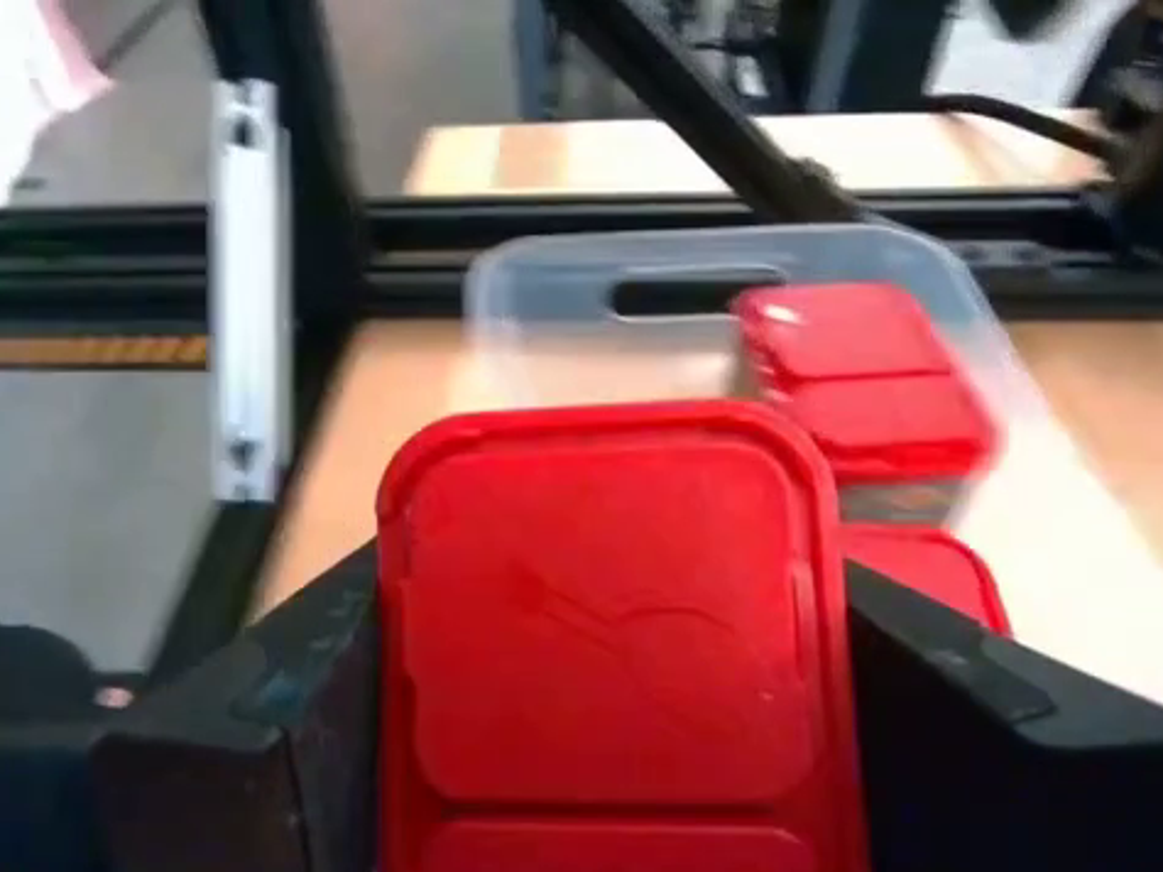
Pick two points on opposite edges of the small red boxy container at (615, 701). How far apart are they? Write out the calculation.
Physical size ~ 4.6 cm
Opposite edges: (386, 644), (846, 641)
Size in pixels = sqrt((846 - 386)**2 + (644 - 641)**2) = 460 px
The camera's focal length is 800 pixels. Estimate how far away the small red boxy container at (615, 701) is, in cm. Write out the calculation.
Distance = focal length * physical size / size in pixels = 800 * 4.6 / 460 = 8.0 cm
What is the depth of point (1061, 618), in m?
0.238
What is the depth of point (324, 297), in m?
0.347
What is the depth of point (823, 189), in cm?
29.7
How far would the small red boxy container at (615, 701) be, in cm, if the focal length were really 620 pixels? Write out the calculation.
Distance = focal length * physical size / size in pixels = 620 * 4.6 / 460 = 6.2 cm
